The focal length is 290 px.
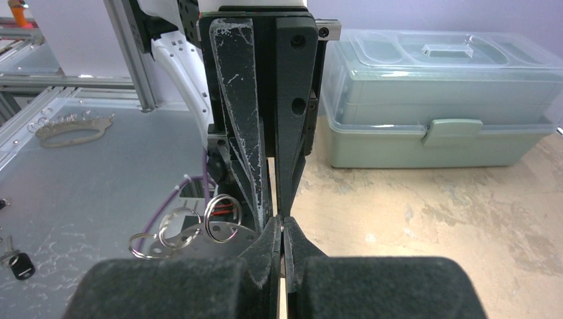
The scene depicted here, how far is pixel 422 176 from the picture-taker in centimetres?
58.1

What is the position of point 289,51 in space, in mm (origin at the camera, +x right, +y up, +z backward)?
(1, 57, -146)

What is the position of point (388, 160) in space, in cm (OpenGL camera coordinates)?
(20.0, 0.6, -56.5)

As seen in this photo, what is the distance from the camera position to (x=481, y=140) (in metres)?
0.528

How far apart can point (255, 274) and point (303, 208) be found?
1.577ft

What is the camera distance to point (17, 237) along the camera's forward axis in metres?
0.450

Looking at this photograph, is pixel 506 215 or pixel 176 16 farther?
pixel 506 215

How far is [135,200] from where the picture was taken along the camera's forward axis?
510 millimetres

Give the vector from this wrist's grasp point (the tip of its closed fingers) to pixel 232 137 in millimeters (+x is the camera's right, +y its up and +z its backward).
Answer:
(-32, 42, -35)

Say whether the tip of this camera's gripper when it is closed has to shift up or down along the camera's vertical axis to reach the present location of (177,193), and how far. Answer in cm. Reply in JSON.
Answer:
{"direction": "down", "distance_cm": 2.8}

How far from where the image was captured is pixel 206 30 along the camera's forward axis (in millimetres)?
148

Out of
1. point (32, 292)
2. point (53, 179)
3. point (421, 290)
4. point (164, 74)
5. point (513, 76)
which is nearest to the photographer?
point (421, 290)

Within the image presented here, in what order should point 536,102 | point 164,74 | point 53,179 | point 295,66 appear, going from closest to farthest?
1. point 295,66
2. point 536,102
3. point 53,179
4. point 164,74

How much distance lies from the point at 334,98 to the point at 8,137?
0.687 metres

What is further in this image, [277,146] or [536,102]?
[536,102]

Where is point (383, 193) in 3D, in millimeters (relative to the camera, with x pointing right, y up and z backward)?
(183, -57, -545)

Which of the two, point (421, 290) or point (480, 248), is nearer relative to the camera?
point (421, 290)

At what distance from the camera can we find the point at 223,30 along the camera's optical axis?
139 millimetres

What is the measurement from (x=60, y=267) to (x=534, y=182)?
0.860 meters

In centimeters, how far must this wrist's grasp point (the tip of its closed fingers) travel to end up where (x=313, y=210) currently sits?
37.3

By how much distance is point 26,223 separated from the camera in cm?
46.9

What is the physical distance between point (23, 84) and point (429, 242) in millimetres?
1143

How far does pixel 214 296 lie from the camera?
3.2 cm

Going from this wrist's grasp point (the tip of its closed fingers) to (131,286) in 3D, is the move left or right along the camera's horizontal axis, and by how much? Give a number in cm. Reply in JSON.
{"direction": "left", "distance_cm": 1.6}

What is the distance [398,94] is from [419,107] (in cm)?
5.0

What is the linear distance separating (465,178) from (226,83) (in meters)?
0.589

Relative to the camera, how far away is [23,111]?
671 millimetres
